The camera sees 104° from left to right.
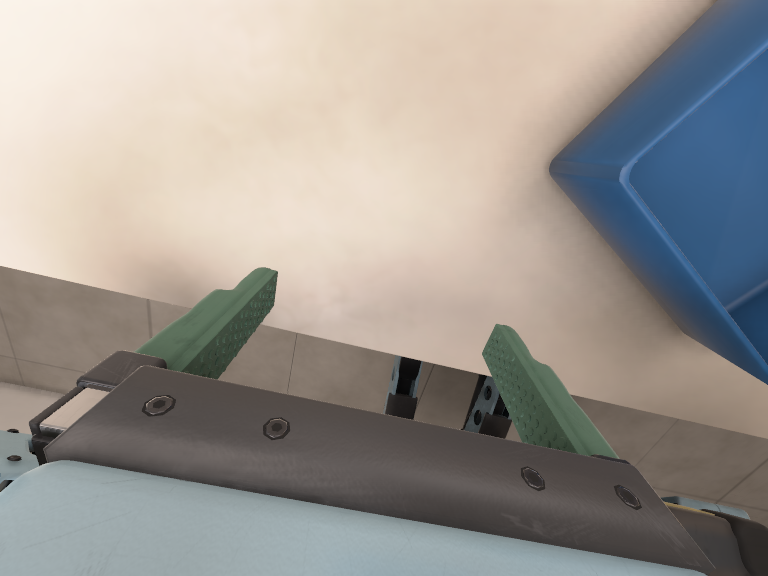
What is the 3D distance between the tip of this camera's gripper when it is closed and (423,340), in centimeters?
14.6

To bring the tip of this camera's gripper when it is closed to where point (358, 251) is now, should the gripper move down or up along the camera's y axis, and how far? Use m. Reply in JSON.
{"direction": "up", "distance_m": 0.044}

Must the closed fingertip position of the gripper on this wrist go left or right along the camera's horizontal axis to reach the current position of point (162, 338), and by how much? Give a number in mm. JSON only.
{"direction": "left", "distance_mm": 63}

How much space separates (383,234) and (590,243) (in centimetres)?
17.0

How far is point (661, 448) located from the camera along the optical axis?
4.459 ft

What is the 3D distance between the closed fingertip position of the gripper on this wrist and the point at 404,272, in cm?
11.2

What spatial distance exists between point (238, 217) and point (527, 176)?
22.9 cm

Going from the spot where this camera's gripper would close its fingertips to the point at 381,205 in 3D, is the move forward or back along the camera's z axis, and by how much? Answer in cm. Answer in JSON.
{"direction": "forward", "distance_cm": 8.4}

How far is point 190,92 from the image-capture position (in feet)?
0.681

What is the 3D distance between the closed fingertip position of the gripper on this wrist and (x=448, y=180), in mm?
131

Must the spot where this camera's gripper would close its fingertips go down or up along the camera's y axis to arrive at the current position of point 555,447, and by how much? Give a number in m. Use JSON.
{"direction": "down", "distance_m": 0.037}

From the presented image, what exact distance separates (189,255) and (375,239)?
16.1 centimetres

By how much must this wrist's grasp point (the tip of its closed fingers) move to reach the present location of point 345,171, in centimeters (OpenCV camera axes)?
(-3.0, -10.2, 7.5)

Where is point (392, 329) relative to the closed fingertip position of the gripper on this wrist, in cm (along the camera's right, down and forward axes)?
(0.7, 2.6, 13.2)

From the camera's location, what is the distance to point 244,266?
260 millimetres

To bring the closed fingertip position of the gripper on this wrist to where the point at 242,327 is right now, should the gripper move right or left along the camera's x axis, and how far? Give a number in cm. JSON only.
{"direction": "left", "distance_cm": 5.4}

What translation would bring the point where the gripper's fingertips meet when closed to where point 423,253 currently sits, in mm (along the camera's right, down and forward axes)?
(32, -43, 100)

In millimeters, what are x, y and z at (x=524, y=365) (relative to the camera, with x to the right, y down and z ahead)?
(57, 32, 122)

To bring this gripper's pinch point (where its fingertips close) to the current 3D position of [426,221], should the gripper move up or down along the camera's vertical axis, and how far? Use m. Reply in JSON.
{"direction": "up", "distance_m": 0.067}

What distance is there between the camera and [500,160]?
0.726 feet
